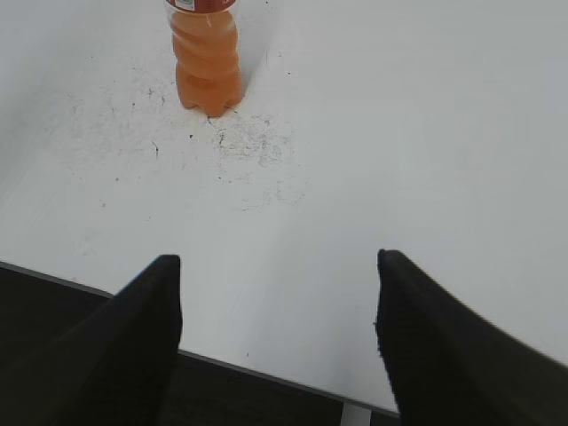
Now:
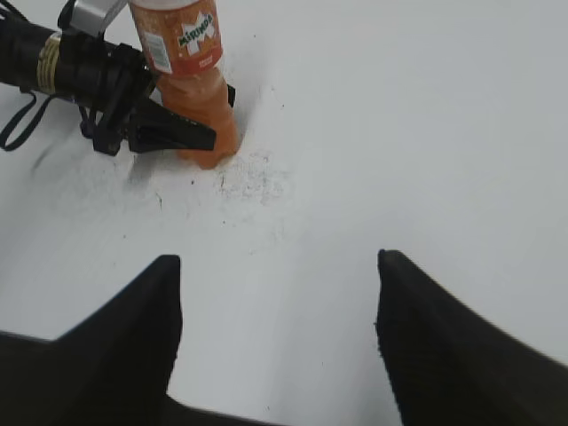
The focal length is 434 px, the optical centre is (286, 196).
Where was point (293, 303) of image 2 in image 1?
[281, 264]
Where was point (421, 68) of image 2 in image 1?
[429, 53]
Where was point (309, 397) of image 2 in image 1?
[289, 353]
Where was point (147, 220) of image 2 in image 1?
[141, 168]
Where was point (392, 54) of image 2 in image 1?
[402, 36]
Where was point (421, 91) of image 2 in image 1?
[427, 75]
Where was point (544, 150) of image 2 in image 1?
[540, 145]
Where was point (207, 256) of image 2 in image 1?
[199, 209]
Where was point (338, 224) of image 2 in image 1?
[333, 193]
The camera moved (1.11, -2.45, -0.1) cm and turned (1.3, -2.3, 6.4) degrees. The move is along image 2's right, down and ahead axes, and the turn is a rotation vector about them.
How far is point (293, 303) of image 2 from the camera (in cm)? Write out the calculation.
Same point in image 1: (281, 264)
Lens distortion: small
With the camera's turn undone = (281, 264) rotated by (-1.3, 2.3, -6.4) degrees = (307, 273)
Disparity in y = 273 - 303 = -30 px
Pixels from centre = 273 - 196 = 77 px
Depth = (focal length * move down - pixels from centre * move ahead) / disparity = (434 * (-2.45) - 77 * (-0.1)) / (-30) = (-1063.3 - (-7.7)) / (-30) = -1055.6 / (-30) = 35.2 cm
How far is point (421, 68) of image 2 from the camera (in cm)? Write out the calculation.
Same point in image 1: (429, 53)
Lens distortion: small
With the camera's turn undone = (429, 53) rotated by (-1.3, 2.3, -6.4) degrees = (431, 46)
Disparity in y = 46 - 68 = -22 px
Pixels from centre = 46 - 196 = -150 px
Depth = (focal length * move down - pixels from centre * move ahead) / disparity = (434 * (-2.45) - (-150) * (-0.1)) / (-22) = (-1063.3 - 15) / (-22) = -1078.3 / (-22) = 49.0 cm
